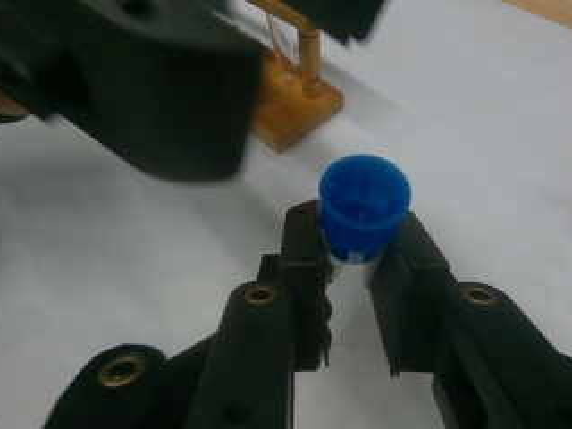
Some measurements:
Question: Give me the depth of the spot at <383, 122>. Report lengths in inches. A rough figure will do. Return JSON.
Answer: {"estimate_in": 11}

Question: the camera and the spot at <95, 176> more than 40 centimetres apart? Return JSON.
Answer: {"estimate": false}

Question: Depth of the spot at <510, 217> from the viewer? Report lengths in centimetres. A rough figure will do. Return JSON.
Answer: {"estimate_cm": 23}

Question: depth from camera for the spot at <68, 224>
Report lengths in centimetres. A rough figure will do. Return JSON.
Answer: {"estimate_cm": 26}

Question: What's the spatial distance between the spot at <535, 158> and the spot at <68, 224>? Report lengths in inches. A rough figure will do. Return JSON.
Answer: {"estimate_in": 12}

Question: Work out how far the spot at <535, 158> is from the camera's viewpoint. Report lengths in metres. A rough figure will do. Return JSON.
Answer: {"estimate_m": 0.25}

